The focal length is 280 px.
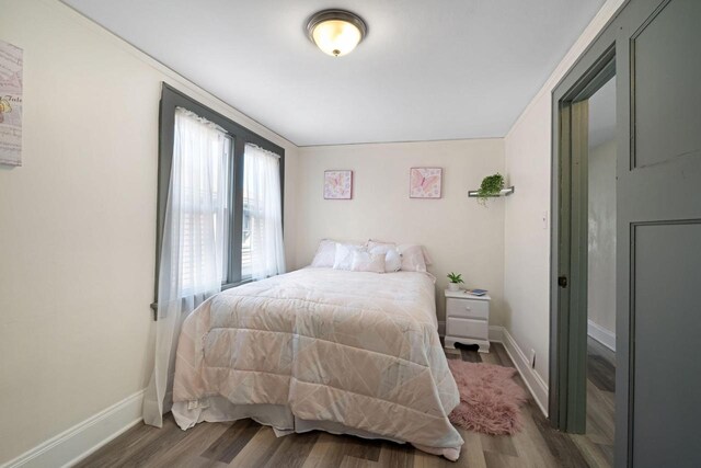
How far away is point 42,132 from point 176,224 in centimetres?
82

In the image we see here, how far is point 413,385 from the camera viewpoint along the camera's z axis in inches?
59.9

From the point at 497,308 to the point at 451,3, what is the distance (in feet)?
10.1

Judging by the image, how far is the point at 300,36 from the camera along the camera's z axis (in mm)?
1652

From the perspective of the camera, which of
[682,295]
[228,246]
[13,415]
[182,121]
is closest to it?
[682,295]

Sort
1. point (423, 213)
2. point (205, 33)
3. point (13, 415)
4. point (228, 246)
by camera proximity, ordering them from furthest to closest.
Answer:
point (423, 213) → point (228, 246) → point (205, 33) → point (13, 415)

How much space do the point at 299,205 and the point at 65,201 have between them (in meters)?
2.68

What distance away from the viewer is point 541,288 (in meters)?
2.10

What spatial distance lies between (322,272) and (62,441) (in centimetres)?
210

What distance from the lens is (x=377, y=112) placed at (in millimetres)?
2736

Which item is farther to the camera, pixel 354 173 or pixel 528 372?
pixel 354 173

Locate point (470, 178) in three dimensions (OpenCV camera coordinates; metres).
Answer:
(1.47, -0.69, 3.45)

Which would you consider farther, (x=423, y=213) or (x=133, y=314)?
(x=423, y=213)

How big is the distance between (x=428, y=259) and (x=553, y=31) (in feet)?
7.92

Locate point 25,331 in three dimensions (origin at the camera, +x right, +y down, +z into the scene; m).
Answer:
(-1.54, 0.46, 1.33)

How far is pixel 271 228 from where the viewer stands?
3.26m

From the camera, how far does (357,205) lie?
3.79 metres

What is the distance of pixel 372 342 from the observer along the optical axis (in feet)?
5.22

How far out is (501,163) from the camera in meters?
3.39

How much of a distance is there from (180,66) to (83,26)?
1.74 ft

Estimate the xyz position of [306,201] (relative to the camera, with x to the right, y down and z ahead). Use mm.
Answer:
(-631, -468, 4000)

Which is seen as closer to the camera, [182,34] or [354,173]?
[182,34]

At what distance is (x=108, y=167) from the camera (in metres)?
1.67
